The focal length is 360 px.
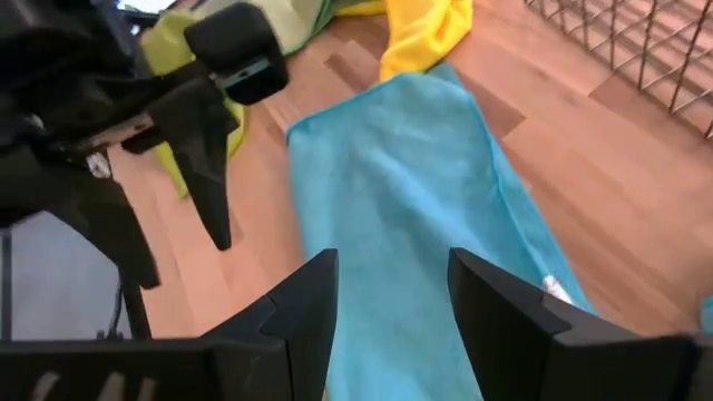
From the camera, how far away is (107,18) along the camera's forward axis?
0.516ft

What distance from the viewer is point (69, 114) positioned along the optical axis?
15.4 cm

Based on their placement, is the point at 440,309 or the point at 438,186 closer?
the point at 440,309

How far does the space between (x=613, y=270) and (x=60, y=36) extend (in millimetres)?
323

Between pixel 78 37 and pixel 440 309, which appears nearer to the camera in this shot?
pixel 78 37

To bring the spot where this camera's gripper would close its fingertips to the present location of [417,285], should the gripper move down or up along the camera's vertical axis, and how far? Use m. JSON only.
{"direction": "down", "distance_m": 0.047}

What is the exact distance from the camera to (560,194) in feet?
0.895

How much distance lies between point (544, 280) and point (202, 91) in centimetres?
24.2

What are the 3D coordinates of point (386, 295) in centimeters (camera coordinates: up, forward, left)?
(-7.5, 28.8, -1.7)

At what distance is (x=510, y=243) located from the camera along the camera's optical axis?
0.269m

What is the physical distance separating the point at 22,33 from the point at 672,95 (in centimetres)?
38.9

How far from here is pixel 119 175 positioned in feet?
1.593

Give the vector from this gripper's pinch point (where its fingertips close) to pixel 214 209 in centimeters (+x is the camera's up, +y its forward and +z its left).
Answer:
(1.4, 5.9, 8.0)

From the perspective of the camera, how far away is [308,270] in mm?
87

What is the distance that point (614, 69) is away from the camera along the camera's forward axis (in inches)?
11.78

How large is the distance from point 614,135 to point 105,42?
32.9cm

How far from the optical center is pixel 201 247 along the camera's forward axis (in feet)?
1.242

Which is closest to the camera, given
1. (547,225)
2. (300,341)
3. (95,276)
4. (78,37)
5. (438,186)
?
(300,341)

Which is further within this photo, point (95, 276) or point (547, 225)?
point (95, 276)

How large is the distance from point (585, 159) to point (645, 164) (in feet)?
0.125

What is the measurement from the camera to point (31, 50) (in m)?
0.141

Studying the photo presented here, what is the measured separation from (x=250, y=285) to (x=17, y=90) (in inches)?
9.00

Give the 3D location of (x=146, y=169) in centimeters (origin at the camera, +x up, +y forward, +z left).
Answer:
(4.1, 46.9, 28.4)

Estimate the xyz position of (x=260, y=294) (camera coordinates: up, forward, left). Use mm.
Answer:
(-85, 329, 95)

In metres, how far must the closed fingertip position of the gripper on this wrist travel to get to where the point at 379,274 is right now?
0.193

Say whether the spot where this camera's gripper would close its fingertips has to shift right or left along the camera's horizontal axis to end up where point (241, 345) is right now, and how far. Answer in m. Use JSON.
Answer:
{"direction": "left", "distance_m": 0.025}

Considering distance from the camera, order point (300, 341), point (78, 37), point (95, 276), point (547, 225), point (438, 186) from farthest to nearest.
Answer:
point (95, 276), point (438, 186), point (547, 225), point (78, 37), point (300, 341)
